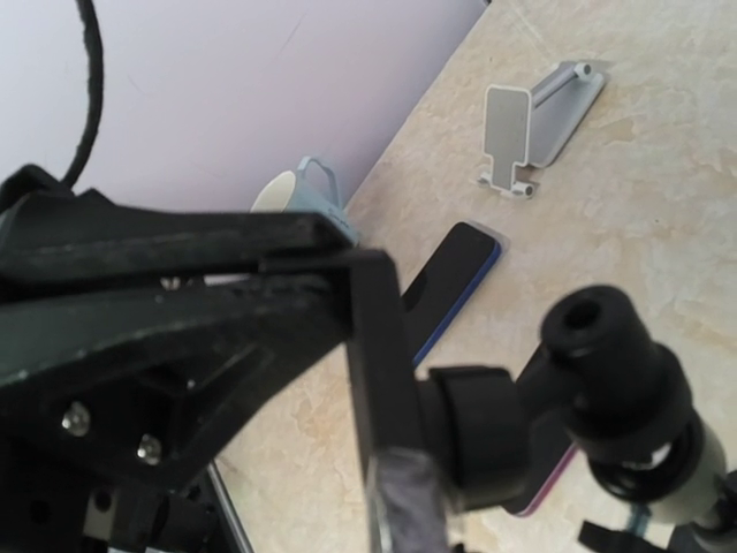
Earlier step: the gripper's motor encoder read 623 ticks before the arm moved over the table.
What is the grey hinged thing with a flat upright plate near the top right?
It looks like a folding stand for a phone or tablet.

How much further from the camera does the spot at pixel 247,159 appear to be than the spot at pixel 453,277? Roughly is fine. Reply in plain English.
Relative to the camera, the spot at pixel 247,159 is deeper than the spot at pixel 453,277 by 208 mm.

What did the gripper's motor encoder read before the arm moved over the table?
It read 623 ticks.

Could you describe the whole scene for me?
Black mechanical parts with visible screws fill much of the left and lower part of the view, in front of a beige marbled tabletop. On the table are a pale blue mug, a grey folding stand and two dark phone-like objects, one with a blue edge and one with a pinkish edge. A plain pale lilac wall rises behind the table at the upper left.

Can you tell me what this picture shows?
A black robotic gripper or arm is seen close up over a beige marbled surface that holds a few everyday items, including phones, a mug and a small stand.

I'm wondering how far the spot at pixel 236,216 is from the spot at pixel 316,491. Roughly is fine. Reply in plain English.
The actual distance between the spot at pixel 316,491 and the spot at pixel 236,216 is close to 456 mm.

The grey folding holder at pixel 530,133 and the spot at pixel 453,277: distance? Roughly is fine. Reply in plain English.
Straight-line distance, the grey folding holder at pixel 530,133 to the spot at pixel 453,277: 158 mm.

depth from camera for the grey folding holder at pixel 530,133
Roughly is fine. Reply in plain English.
The grey folding holder at pixel 530,133 has a depth from the camera of 535 mm.

